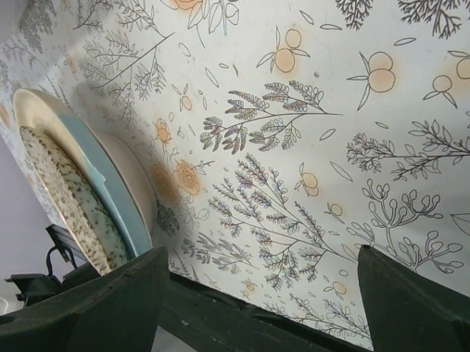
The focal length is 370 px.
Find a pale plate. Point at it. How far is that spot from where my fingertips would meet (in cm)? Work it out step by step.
Where the fingertips would meet: at (262, 253), depth: about 14.9 cm
Pale plate: at (42, 107), depth: about 28.8 cm
Ahead = object depth - fingertip depth = 28.8 - 14.9 = 13.9 cm
Right of the fingertips: about -17.8 cm
Down from the fingertips: about -9.8 cm
Total distance = sqrt(ahead^2 + right^2 + down^2) = sqrt(13.9^2 + (-17.8)^2 + (-9.8)^2) = 24.6 cm
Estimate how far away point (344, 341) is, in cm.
24.4
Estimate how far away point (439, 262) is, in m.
0.158
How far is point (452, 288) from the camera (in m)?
0.160
